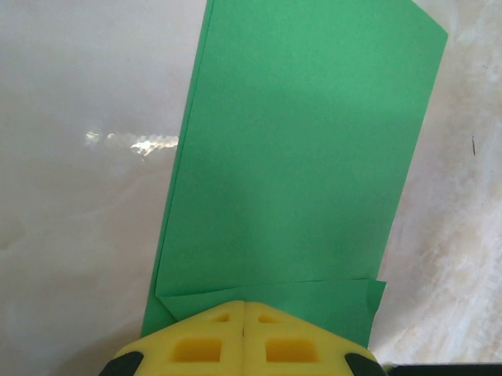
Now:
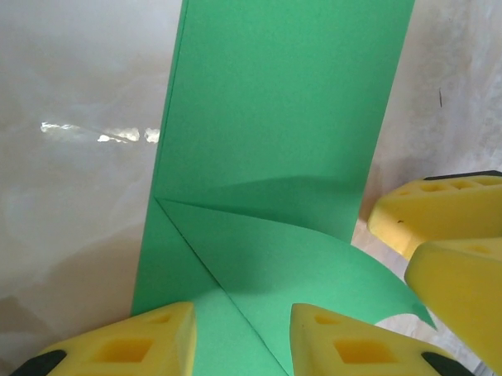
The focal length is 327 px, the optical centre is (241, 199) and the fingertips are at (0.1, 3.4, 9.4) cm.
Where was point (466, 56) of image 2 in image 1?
out of view
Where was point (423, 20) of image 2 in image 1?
[452, 72]
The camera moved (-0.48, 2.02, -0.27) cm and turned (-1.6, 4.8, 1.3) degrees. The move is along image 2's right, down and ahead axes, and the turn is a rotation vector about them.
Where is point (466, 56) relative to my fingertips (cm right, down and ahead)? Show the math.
In image 1: out of view, so can't triangulate
Estimated depth ≈ 17.8 cm
Right of the camera ≈ 12.4 cm
Down from the camera ≈ -7.9 cm
From the fingertips = (right, down, depth) - fingertips = (12.4, -7.9, 17.8) - (0.1, 3.4, 9.4) = (12.3, -11.3, 8.4) cm
Between the fingers? no
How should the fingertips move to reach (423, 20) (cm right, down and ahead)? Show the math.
In image 1: (452, 72)
Lens distortion: small
With the camera's turn undone = (452, 72) rotated by (1.6, -4.8, -1.3) degrees = (414, 63)
Disparity in y = 63 - 20 = 43 px
Pixels from centre = 63 - 199 = -136 px
Depth = (focal length * move down - pixels from centre * move ahead) / disparity = (327 * 2.02 - (-136) * (-0.27)) / 43 = (660.54 - 36.72) / 43 = 623.82 / 43 = 14.5 cm
Right of the camera ≈ 8.2 cm
Down from the camera ≈ -8.1 cm
From the fingertips = (right, down, depth) - fingertips = (8.2, -8.1, 14.5) - (0.1, 3.4, 9.4) = (8.1, -11.5, 5.1) cm
Between the fingers? no
